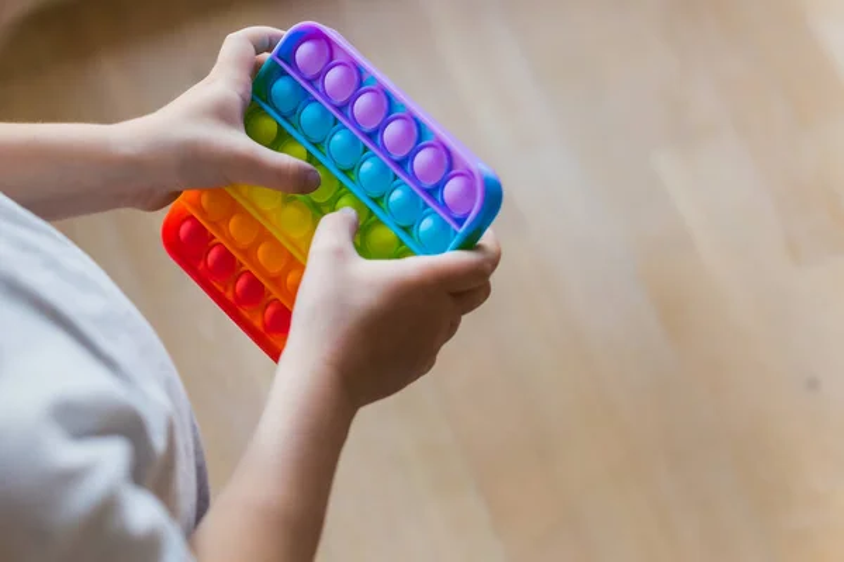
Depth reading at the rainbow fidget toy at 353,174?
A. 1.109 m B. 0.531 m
B. 0.531 m
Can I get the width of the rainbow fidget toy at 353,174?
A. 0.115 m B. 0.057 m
A. 0.115 m
